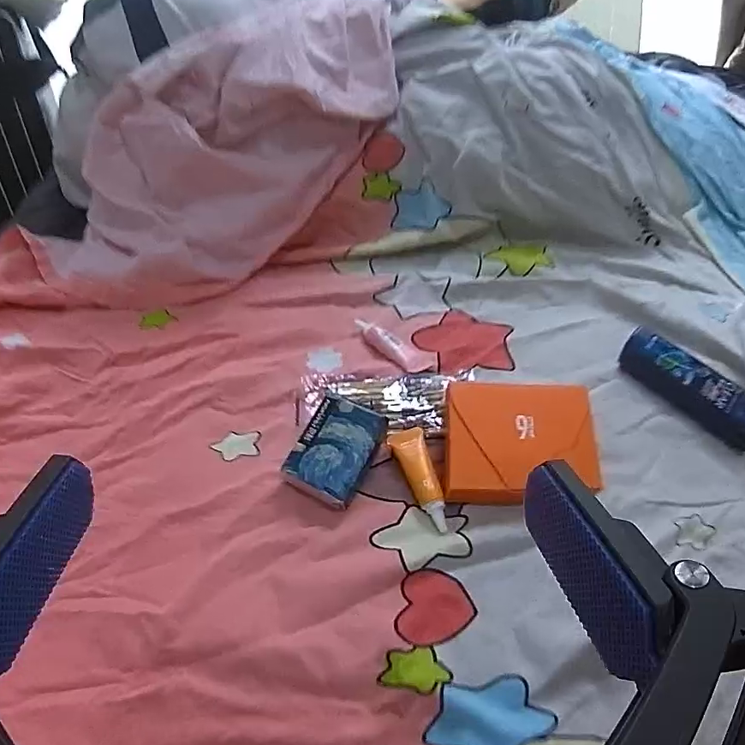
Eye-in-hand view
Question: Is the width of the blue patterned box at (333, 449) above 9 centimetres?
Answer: no

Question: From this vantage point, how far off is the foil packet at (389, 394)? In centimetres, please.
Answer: 36.6 centimetres, roughly.

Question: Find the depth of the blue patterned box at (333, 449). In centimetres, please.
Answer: Looks like 31.4 centimetres.

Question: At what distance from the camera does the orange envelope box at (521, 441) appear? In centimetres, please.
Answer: It's about 30.0 centimetres away.

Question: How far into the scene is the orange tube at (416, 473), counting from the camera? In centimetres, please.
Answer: Roughly 31.0 centimetres from the viewpoint.

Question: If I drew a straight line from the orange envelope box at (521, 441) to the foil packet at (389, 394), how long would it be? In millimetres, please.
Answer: About 102 millimetres, straight-line.

